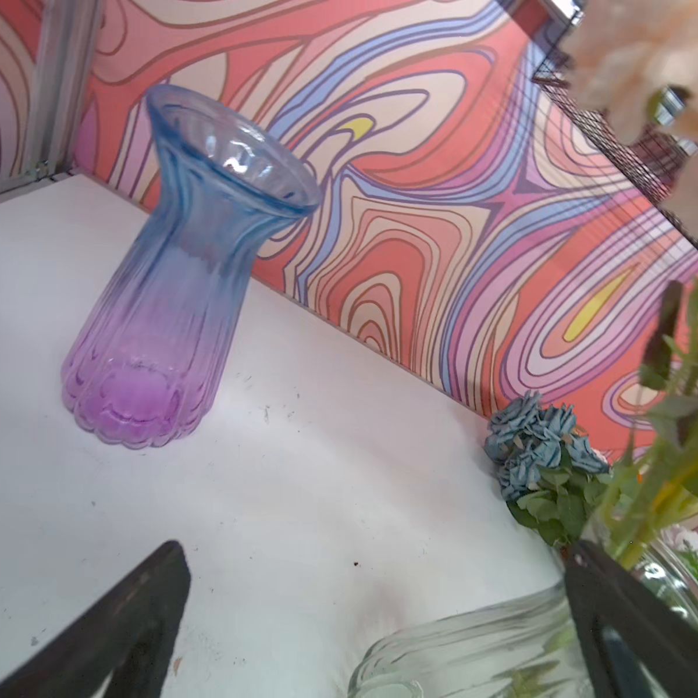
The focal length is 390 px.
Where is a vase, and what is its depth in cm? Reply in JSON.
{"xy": [146, 359], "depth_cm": 25.0}
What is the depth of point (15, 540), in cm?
22.3
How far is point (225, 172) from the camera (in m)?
0.18
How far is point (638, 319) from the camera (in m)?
0.63
